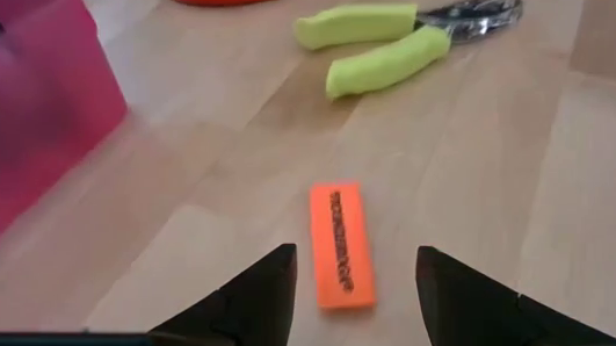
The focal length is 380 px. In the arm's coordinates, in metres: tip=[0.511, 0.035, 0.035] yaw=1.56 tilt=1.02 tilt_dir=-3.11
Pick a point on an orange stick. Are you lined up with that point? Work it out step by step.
Orange stick: at (341, 245)
Spot straight below the gripper: (354, 299)
Gap right in the picture: about -0.004 m
Gap up in the picture: about 0.021 m
Picture right, in the arm's axes = (cos(yaw), sin(yaw)) = (cos(1.56), sin(1.56)) = (0.011, 1.000)
Picture up, in the arm's axes = (-sin(yaw), cos(yaw)) = (-1.000, 0.011)
Move = gap right * picture right + gap up * picture up = -0.004 * (0.011, 1.000) + 0.021 * (-1.000, 0.011) = (-0.021, -0.004) m
Goal = tip + move = (0.511, 0.035) + (-0.021, -0.004) = (0.490, 0.031) m
Length of the move = sqrt((-0.021)^2 + (-0.004)^2) = 0.021 m
Lined up (within 0.02 m)? 0.021 >= 0.02, so no
